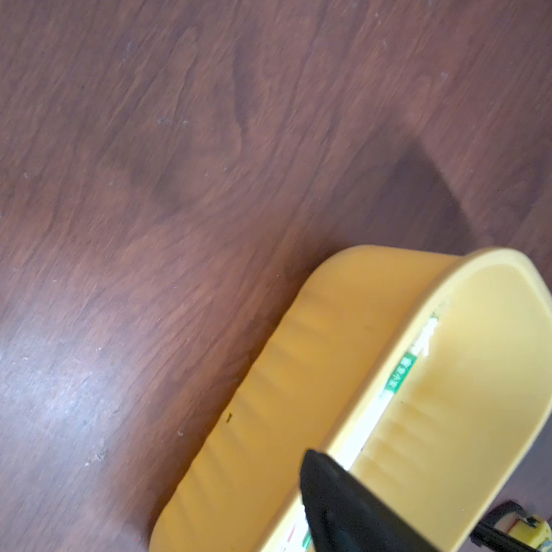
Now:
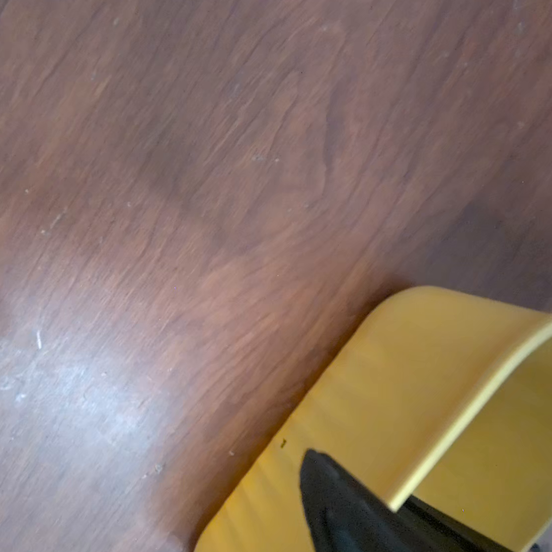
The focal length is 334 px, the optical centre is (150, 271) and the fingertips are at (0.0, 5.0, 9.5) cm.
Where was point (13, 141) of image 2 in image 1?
out of view
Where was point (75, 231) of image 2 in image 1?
out of view
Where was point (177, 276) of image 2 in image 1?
[92, 250]
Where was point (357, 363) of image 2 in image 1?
[298, 331]
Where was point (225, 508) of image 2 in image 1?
[178, 492]
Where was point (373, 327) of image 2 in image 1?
[313, 293]
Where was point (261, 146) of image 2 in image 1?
[165, 108]
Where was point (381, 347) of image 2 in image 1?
[321, 313]
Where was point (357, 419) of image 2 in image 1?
[300, 388]
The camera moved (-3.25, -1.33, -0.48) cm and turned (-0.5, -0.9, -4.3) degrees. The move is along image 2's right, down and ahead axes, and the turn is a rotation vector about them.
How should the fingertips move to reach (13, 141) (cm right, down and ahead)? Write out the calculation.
Same point in image 1: out of view, so can't triangulate
Estimated depth ≈ 10.9 cm
Right of the camera ≈ -4.5 cm
Down from the camera ≈ -4.0 cm
From the fingertips = (right, down, depth) − fingertips = (-4.5, -4.0, 10.9) − (0.0, 5.0, 9.5) = (-4.5, -9.0, 1.4) cm
If I closed now, would that point be between the fingertips? no
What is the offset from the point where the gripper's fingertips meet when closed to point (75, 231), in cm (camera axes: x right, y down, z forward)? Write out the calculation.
Same point in image 1: out of view, so can't triangulate
Estimated depth ≈ 12.4 cm
Right of the camera = (x − centre x) × depth ÷ focal length = (75 − 150) × 12.4 ÷ 334 = -2.8 cm
Down from the camera = (y − centre y) × depth ÷ focal length = (231 − 271) × 12.4 ÷ 334 = -1.5 cm
From the fingertips = (right, down, depth) − fingertips = (-2.8, -1.5, 12.4) − (0.0, 5.0, 9.5) = (-2.8, -6.5, 2.9) cm
If I closed now, would that point be between the fingertips? no
